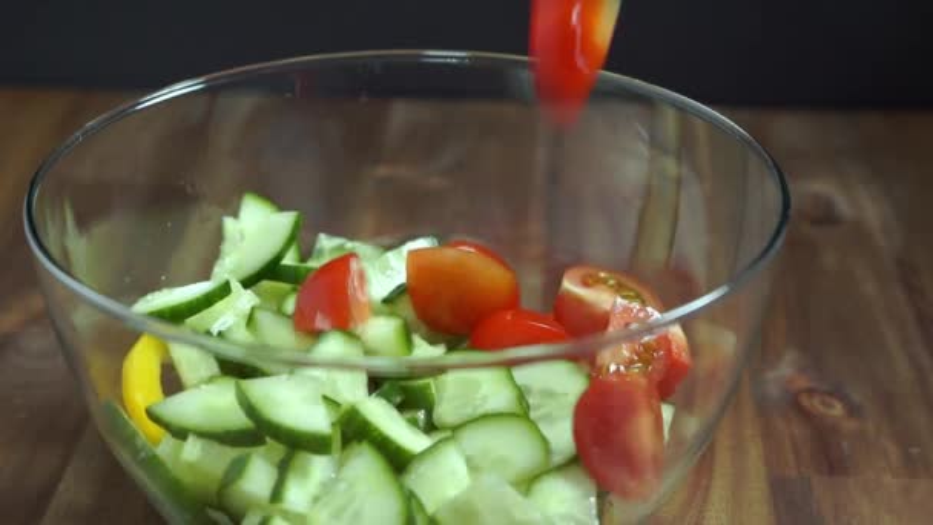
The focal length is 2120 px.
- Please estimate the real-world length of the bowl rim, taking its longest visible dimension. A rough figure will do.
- 220 millimeters.
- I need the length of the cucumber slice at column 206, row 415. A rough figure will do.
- 34 millimeters.
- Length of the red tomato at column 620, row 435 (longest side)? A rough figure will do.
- 36 millimeters.
